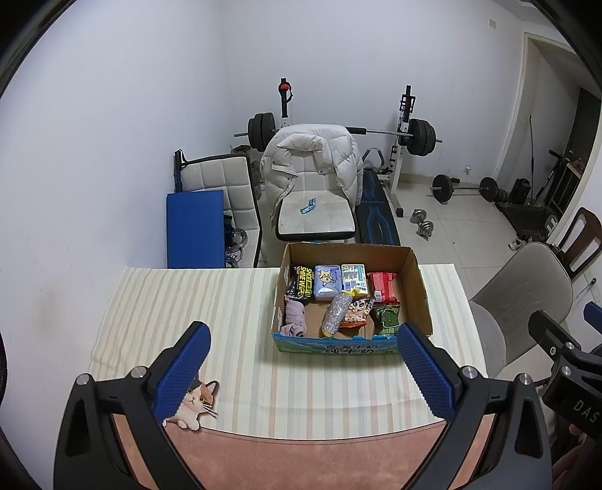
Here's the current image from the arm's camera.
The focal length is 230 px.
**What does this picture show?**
It shows two black gripper arms with blue pads over a striped tabletop, with a box of packaged items on it and exercise gear in the room behind.

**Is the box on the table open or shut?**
The box is open at the top.

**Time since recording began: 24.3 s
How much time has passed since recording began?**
24.3 s have passed since recording began.

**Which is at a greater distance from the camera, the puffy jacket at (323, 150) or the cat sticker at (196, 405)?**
the puffy jacket

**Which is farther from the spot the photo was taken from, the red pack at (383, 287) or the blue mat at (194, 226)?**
the blue mat

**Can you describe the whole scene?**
A cardboard box holding colourful packets sits on a table with a striped cover, and a small cat-shaped item lies near the left gripper arm. Behind the table are a chair with a pale padded jacket over it, a barbell on a rack and more weights on the tiled floor. The walls are white, and there is a doorway on the right.

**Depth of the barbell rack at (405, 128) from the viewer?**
159.6 cm

